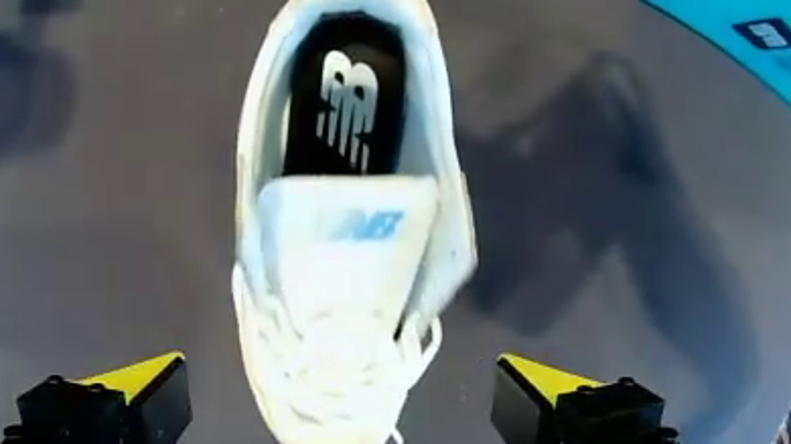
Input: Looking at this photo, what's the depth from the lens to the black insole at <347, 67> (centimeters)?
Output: Approx. 20.4 cm
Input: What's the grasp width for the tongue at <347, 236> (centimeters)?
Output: Approx. 5.9 cm
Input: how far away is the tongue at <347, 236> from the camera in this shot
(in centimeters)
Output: Approx. 15.5 cm
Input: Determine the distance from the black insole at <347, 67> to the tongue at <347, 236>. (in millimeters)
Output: Approx. 93 mm
